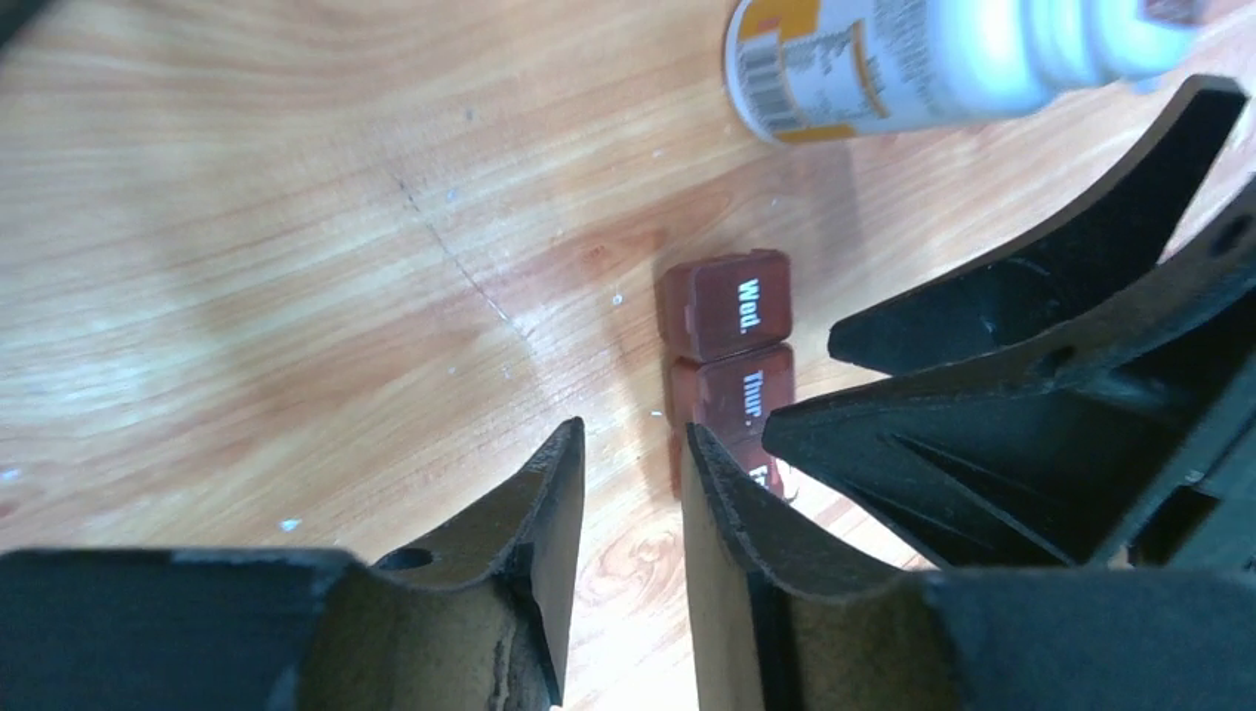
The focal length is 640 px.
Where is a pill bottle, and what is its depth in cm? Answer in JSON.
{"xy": [843, 67], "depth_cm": 16.1}
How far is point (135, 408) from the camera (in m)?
0.132
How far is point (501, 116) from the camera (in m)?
0.163
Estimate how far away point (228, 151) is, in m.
0.133
